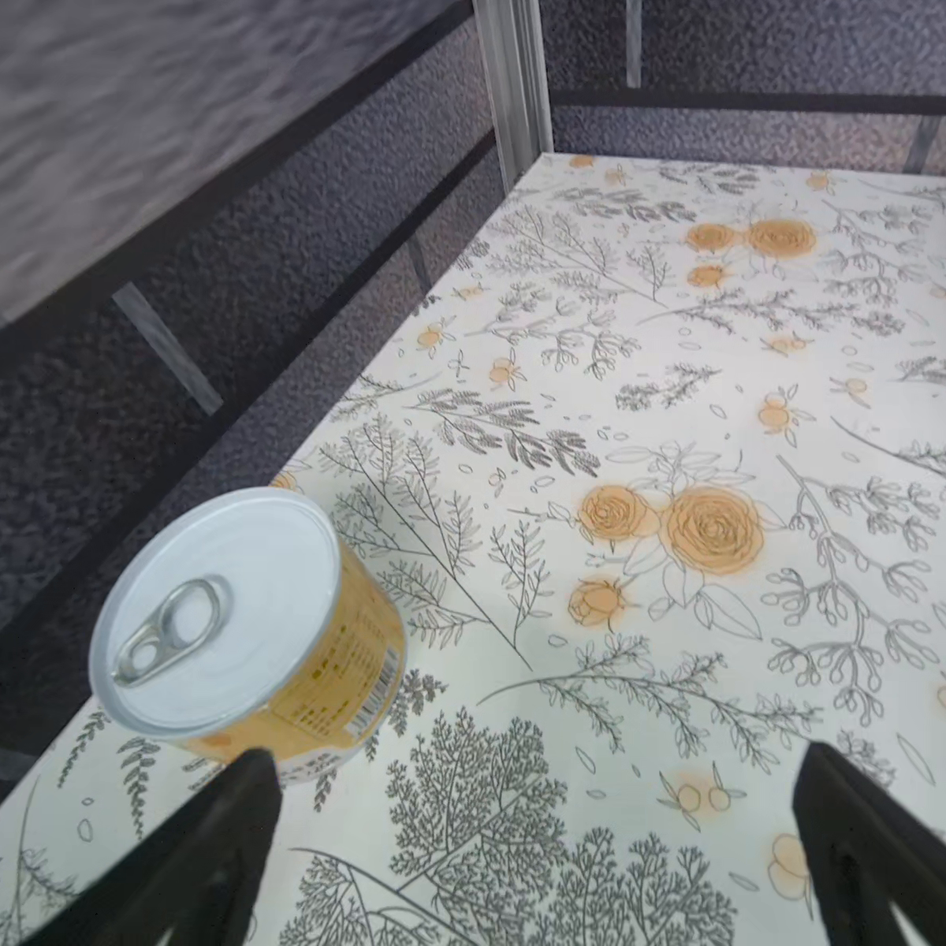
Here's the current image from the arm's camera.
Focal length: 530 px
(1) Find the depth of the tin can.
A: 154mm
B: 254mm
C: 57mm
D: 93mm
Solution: A
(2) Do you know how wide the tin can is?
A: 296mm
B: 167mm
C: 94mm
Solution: C
